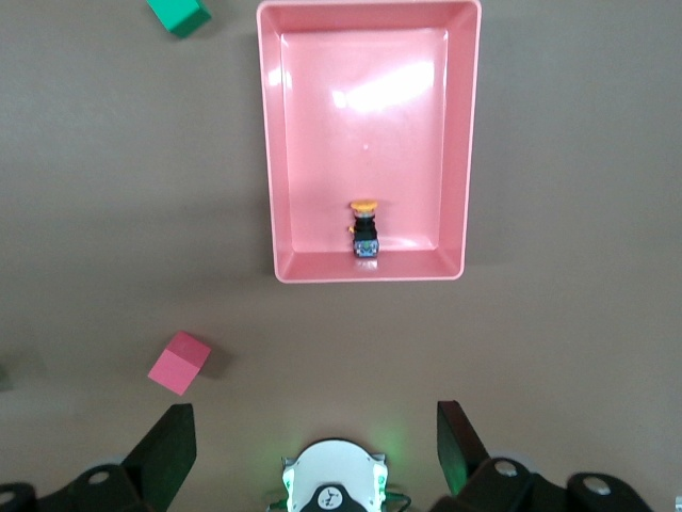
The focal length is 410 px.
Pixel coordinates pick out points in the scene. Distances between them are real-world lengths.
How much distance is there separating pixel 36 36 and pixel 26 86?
67 millimetres

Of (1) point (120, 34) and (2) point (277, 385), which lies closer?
(1) point (120, 34)

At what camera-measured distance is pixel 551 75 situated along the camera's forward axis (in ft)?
1.79

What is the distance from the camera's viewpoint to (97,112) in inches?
22.14

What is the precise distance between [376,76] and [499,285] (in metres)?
0.36

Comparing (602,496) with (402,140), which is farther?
(402,140)

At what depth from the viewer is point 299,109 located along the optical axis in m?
0.56

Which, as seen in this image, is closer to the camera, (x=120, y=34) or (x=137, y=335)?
(x=120, y=34)

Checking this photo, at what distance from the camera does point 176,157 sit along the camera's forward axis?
581mm

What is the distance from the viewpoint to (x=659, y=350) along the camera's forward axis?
674mm

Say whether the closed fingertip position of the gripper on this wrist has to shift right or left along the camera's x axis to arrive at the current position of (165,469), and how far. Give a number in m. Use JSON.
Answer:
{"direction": "left", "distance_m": 0.043}

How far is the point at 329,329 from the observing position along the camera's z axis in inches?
26.13

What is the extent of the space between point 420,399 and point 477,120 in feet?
1.50

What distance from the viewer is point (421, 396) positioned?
2.306 feet

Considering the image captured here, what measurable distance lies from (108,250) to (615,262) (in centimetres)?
77.6

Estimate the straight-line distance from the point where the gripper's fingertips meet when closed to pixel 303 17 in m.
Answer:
0.45

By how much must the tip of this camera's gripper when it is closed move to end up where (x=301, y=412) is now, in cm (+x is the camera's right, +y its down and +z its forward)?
(-6.3, 20.8, 55.0)

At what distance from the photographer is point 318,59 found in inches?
21.24

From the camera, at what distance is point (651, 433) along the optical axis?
2.380 feet

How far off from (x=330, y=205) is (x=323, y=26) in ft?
0.76

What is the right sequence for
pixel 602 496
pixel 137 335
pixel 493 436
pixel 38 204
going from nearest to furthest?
1. pixel 602 496
2. pixel 38 204
3. pixel 137 335
4. pixel 493 436

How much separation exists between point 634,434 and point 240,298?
72.9 centimetres

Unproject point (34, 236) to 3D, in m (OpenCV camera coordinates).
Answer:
(-0.466, -0.032, 0.617)

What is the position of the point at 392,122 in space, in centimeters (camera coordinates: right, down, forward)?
(6.8, -18.6, 56.5)

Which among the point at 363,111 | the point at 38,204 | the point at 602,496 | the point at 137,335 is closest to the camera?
the point at 602,496

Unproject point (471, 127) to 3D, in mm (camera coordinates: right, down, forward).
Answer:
(151, -154, 485)

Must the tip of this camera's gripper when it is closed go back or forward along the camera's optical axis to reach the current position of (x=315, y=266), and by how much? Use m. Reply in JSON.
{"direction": "forward", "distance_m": 0.419}
